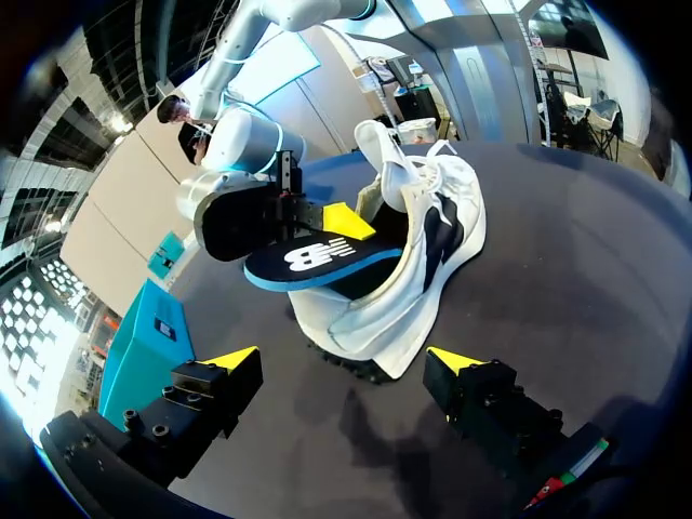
(1) Could you figure out which of the point at (334, 199) and the point at (325, 123) is farther away?
Solution: the point at (325, 123)
(2) Of the point at (468, 442) and the point at (403, 125), which has the smaller depth?
Solution: the point at (468, 442)
(3) Depth reading at the point at (288, 351)?
Solution: 10.2 in
(4) Which lies at the greater depth: the point at (412, 368) or the point at (345, 71)?
Solution: the point at (345, 71)
(5) Find the distance between the point at (412, 368) and the point at (288, 351).
Solution: 6.0 in
(6) How long would a straight line from the point at (334, 199) to the point at (325, 123) be?
Solution: 91.3 in
